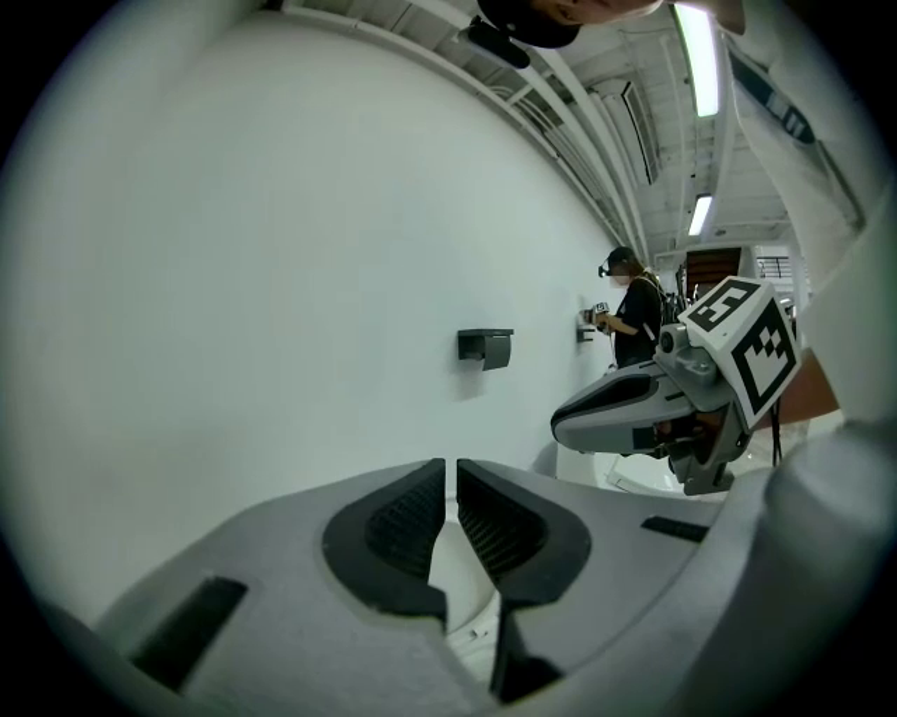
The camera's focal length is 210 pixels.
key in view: Nope
the toilet paper holder at pixel (485, 345) physical width: 13 centimetres
